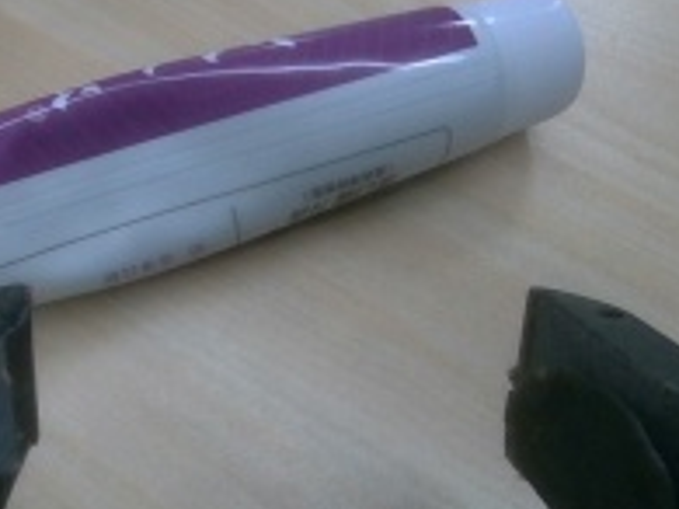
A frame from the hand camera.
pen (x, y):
Can't see any pen
